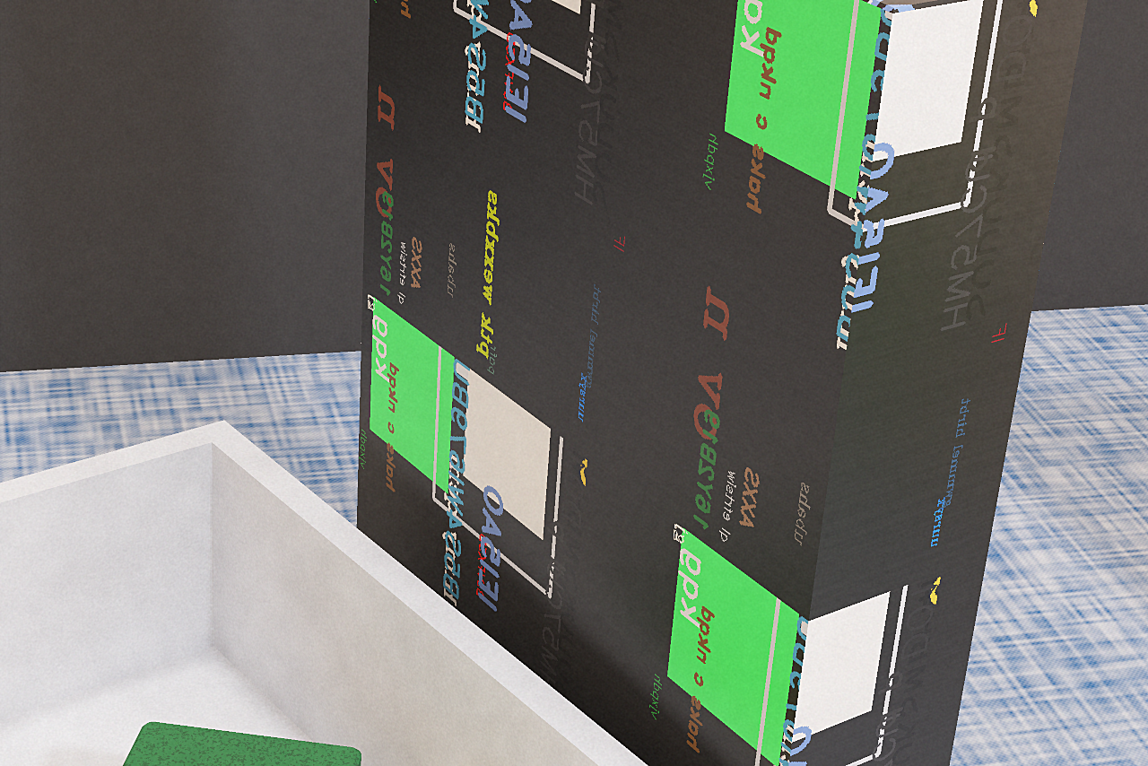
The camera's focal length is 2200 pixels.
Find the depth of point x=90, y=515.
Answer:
62.7cm
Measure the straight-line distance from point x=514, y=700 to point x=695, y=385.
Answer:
10.4cm
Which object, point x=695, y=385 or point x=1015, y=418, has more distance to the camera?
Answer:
Point x=1015, y=418
